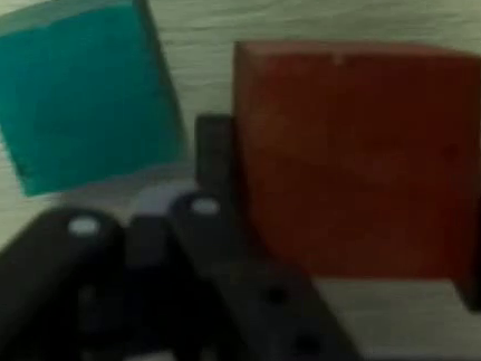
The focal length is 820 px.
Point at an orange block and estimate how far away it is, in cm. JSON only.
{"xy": [354, 112], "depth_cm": 13.6}
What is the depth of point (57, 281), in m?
0.107
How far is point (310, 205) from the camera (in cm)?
13.7
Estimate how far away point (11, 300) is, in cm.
10.2
